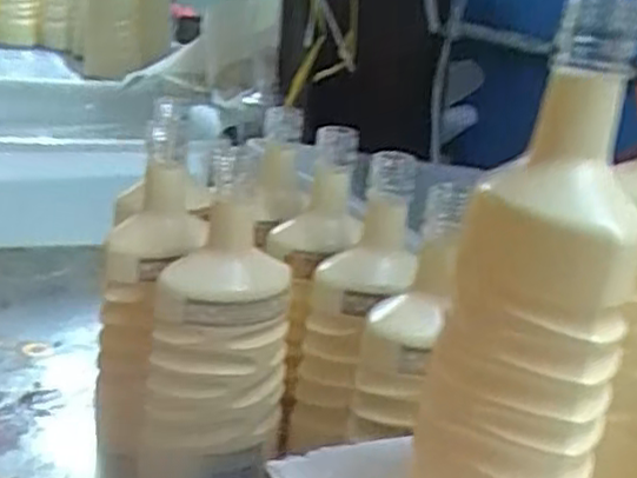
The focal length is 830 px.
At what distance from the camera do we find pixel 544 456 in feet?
1.143

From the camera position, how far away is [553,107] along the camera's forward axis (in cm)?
34.7

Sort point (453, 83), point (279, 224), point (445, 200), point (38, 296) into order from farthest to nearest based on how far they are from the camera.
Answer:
point (453, 83) > point (38, 296) > point (279, 224) > point (445, 200)

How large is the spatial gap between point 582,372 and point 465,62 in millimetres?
811

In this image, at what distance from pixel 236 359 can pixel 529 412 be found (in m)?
0.255

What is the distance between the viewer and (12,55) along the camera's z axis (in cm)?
125.8

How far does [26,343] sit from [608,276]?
0.623 meters

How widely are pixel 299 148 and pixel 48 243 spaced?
1.635ft

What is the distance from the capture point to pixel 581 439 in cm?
34.7

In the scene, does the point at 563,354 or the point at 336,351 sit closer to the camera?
the point at 563,354

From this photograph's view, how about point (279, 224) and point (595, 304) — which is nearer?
point (595, 304)

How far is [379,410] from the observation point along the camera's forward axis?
52.9 centimetres

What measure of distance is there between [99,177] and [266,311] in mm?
490

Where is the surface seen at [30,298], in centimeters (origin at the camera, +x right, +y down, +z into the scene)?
(-32.7, 6.7, 92.2)

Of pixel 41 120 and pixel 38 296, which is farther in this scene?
pixel 41 120

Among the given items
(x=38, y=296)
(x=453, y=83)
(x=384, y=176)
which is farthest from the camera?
(x=453, y=83)

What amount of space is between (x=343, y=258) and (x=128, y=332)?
16.8cm

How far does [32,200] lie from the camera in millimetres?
988

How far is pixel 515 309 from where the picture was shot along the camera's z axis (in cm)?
34.1

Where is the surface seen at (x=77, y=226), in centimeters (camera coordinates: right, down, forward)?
(-30.3, -1.6, 102.8)

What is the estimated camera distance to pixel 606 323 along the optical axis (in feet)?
1.106

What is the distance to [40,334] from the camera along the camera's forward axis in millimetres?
830

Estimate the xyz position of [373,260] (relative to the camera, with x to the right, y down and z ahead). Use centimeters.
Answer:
(4.0, 1.6, 59.4)
